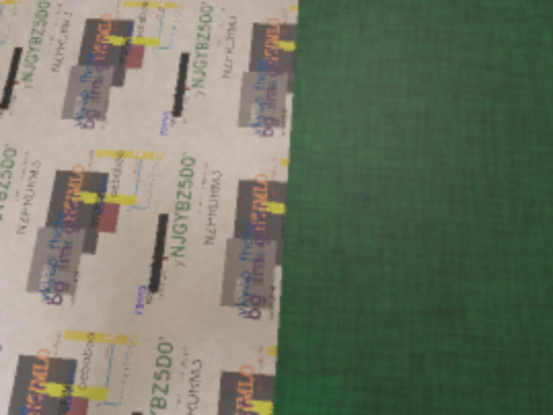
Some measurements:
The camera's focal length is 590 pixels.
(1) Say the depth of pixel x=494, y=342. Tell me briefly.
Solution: Close to 14.8 centimeters.
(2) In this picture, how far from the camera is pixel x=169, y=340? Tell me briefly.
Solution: It's about 14.7 centimeters away.
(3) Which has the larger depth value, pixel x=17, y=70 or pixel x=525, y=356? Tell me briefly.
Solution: It's pixel x=17, y=70.
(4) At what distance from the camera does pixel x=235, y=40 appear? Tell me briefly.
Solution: 18.1 centimeters or so.
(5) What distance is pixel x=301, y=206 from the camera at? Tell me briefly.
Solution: Close to 16.1 centimeters.
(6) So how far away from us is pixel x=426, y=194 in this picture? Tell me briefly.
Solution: Somewhere near 16.2 centimeters.
